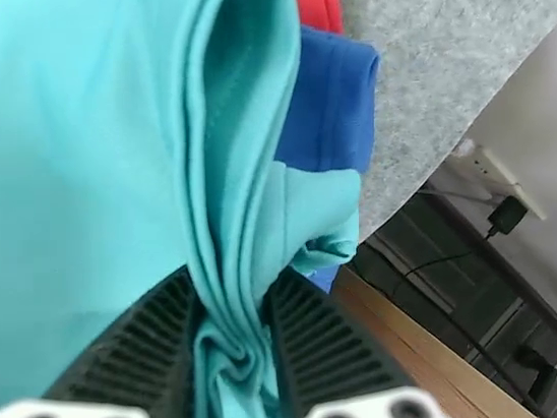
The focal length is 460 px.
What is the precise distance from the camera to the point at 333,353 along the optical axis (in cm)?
9.2

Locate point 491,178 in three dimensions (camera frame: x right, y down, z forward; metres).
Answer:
(0.391, -0.056, 0.857)

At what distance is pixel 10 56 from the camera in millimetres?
142

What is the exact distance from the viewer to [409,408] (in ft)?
0.262

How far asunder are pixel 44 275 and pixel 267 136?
0.108 meters

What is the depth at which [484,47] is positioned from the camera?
267 millimetres

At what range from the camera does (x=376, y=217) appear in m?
0.262

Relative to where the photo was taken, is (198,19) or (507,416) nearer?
(198,19)

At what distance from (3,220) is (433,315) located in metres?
1.312

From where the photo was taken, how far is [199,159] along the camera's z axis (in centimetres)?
10.8

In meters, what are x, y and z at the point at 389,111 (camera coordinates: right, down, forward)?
(0.061, -0.054, 0.255)

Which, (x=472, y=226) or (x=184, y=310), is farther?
(x=472, y=226)

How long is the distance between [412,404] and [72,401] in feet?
0.189

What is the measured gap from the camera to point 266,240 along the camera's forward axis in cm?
11.5

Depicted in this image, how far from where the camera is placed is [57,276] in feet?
0.543

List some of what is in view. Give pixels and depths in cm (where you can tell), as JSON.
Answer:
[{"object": "teal shirt", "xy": [64, 167], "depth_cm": 15.2}, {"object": "blue shirt", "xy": [333, 96]}]

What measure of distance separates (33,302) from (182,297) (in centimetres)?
9.0
